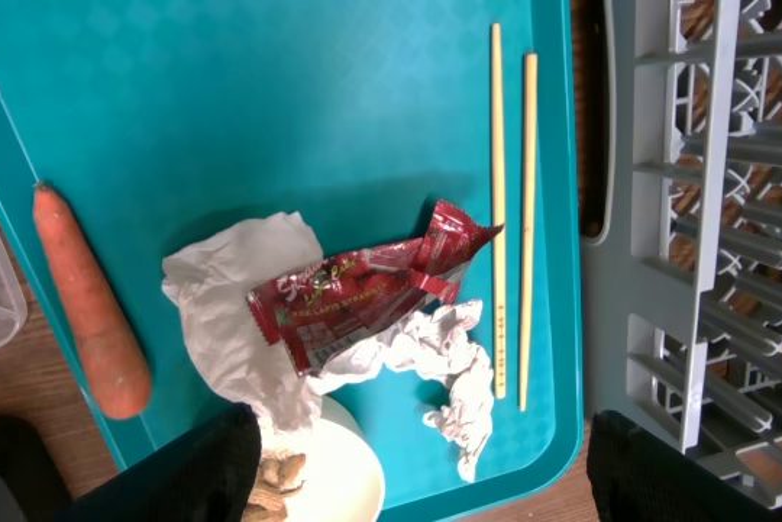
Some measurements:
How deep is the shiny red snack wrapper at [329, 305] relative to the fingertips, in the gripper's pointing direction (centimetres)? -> About 14.5 cm.
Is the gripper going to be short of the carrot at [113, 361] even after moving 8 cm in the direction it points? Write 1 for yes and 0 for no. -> 1
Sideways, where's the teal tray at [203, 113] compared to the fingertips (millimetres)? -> 114 mm to the left.
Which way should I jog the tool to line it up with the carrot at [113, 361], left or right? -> Left.
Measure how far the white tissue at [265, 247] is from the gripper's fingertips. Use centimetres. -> About 18.7 cm.
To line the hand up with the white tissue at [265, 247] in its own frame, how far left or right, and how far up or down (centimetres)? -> 8.7 cm to the left, 3.3 cm down.
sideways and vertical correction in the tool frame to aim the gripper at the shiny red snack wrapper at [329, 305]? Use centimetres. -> 5.1 cm to the left, 5.9 cm down.
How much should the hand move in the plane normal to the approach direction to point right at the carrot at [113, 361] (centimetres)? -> 16.4 cm to the left, 8.3 cm down.
